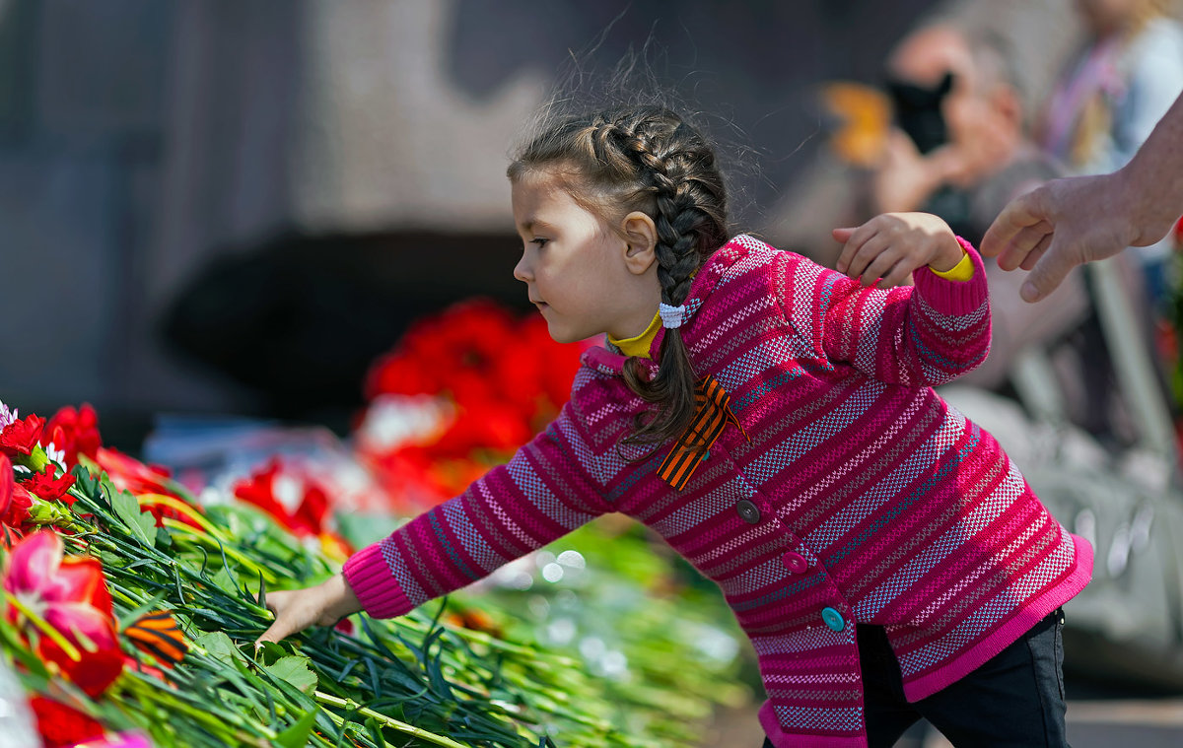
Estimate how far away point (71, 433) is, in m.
4.50
